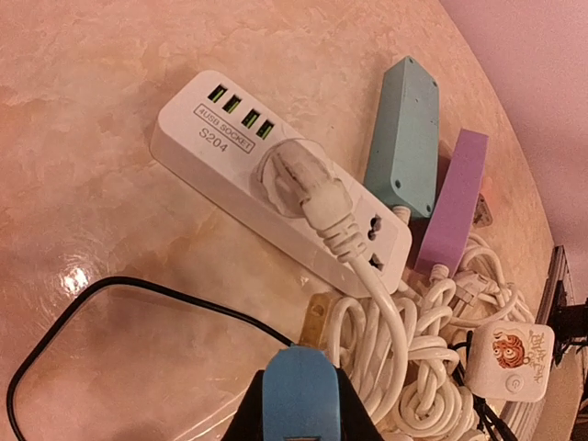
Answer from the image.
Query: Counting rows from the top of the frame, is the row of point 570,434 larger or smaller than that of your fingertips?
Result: larger
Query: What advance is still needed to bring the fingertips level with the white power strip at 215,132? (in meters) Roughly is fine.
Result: 0.09 meters
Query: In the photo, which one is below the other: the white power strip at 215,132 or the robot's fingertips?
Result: the robot's fingertips
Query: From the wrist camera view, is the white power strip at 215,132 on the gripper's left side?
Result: yes
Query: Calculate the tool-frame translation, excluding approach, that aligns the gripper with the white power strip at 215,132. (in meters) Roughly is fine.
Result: 0.04 meters to the left and 0.06 meters up
